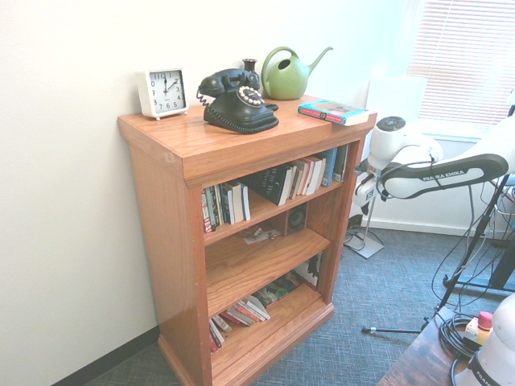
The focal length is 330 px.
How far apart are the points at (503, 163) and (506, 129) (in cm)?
6.5
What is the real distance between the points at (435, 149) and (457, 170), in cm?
13.7
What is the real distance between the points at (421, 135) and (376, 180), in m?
0.179
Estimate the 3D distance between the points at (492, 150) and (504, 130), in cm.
4.2
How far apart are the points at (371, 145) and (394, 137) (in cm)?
6.7
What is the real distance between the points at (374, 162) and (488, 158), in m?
0.289
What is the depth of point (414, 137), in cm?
78.3
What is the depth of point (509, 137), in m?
0.599
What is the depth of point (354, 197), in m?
0.952
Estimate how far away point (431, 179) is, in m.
0.700
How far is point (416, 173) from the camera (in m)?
0.718
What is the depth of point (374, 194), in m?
0.965
